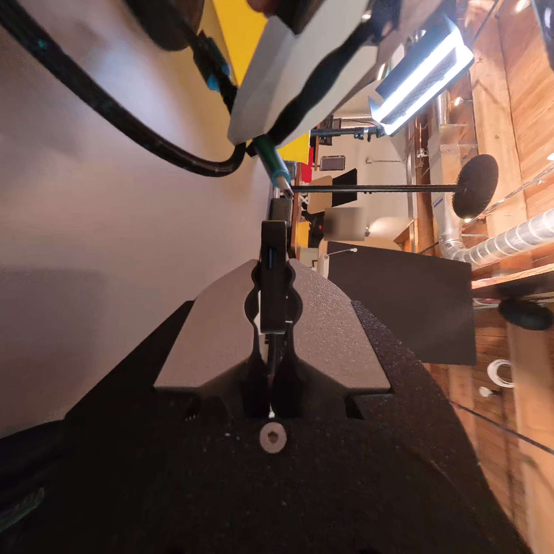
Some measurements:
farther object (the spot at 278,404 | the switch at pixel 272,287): the switch at pixel 272,287
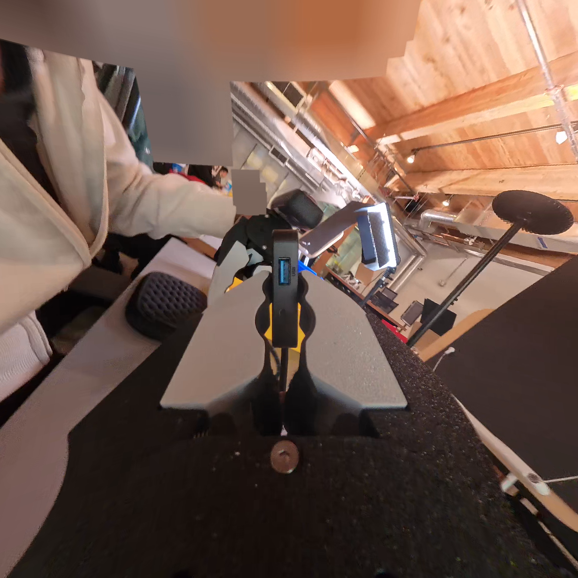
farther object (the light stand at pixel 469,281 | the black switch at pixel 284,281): the light stand
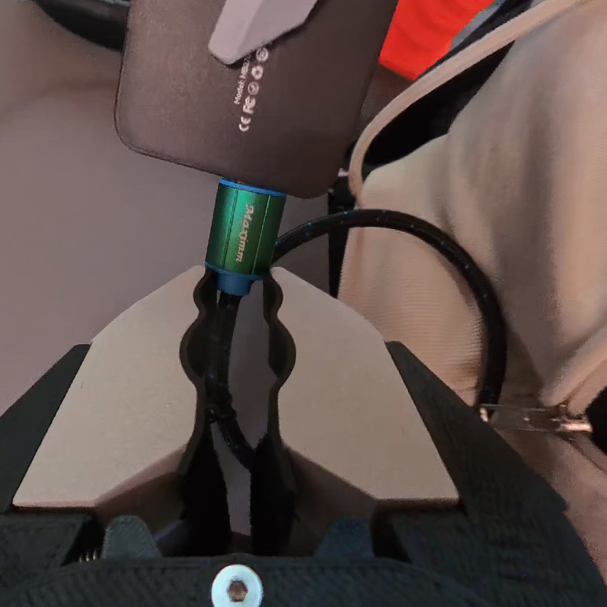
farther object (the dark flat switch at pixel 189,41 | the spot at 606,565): the spot at 606,565
